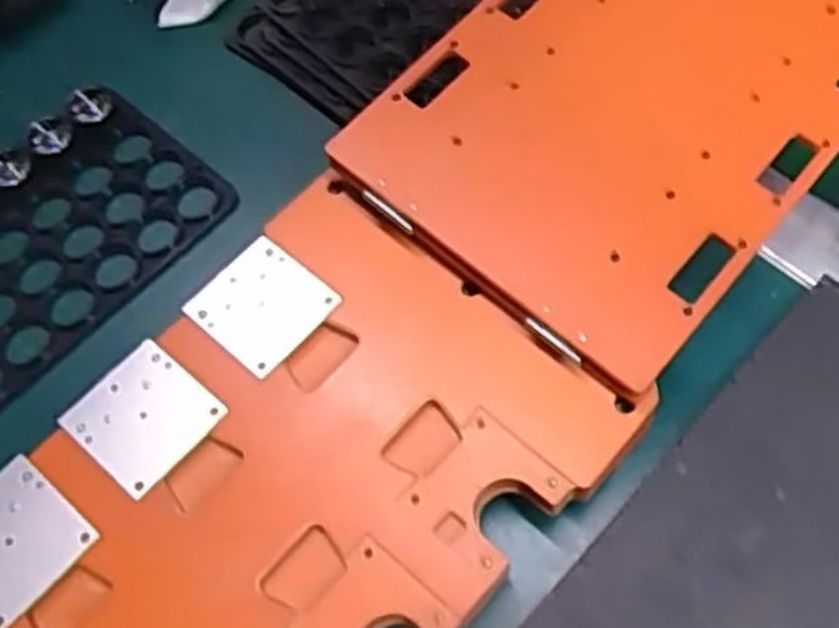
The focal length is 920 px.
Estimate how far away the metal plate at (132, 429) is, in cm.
34.4
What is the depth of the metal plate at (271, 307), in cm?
36.3
